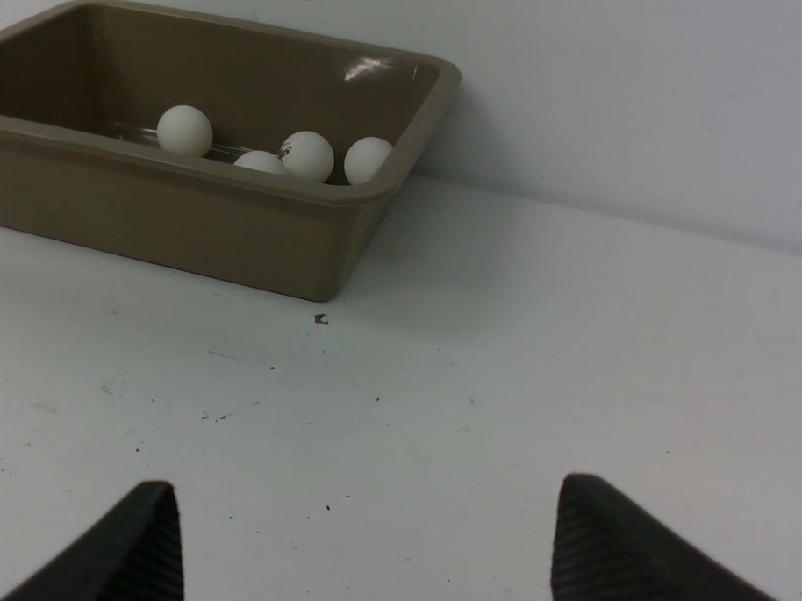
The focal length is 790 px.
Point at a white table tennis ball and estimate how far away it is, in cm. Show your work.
Location: (184, 134)
Edge pixels: (158, 123), (212, 136)
Size in the image = sqrt((212 - 158)^2 + (136 - 123)^2) = 56 px
True size ≈ 4.0 cm
Depth = focal length * true size / size in the image = 790 * 4.0 / 56 = 56.4 cm
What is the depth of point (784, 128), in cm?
52.9
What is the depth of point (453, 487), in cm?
37.3
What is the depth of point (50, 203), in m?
0.481
